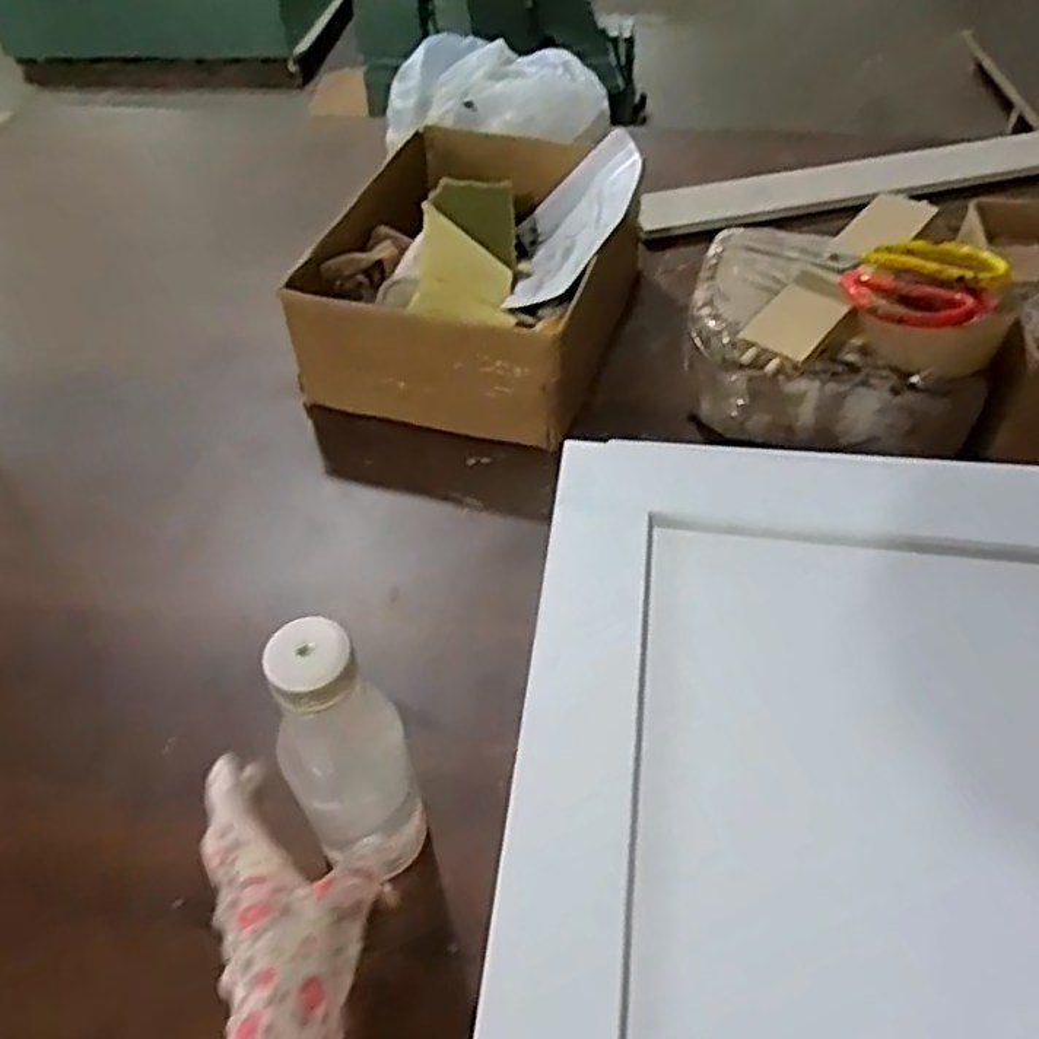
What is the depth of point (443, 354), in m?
0.732
